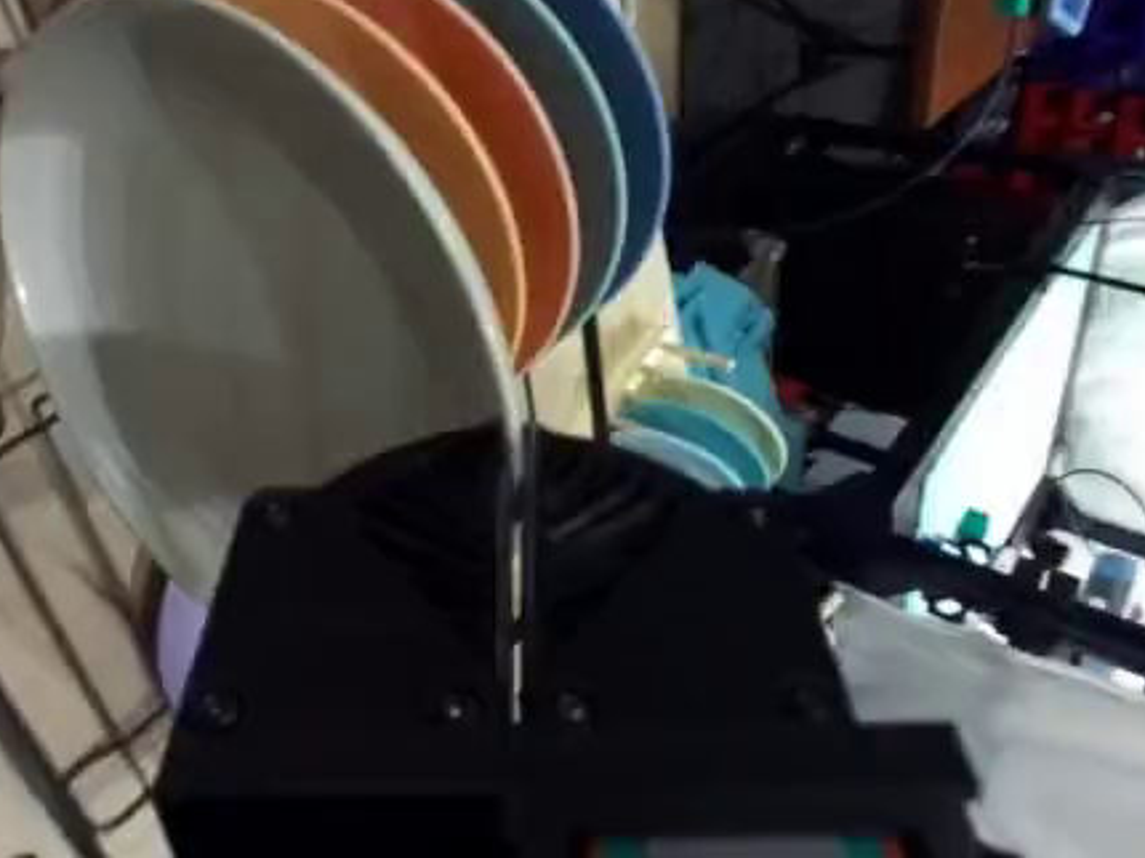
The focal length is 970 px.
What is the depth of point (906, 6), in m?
3.520
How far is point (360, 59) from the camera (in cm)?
26.9
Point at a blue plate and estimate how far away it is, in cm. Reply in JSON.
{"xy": [680, 419], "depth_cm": 63.2}
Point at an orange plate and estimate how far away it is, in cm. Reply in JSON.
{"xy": [307, 14], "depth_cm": 26.8}
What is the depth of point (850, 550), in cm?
145.5
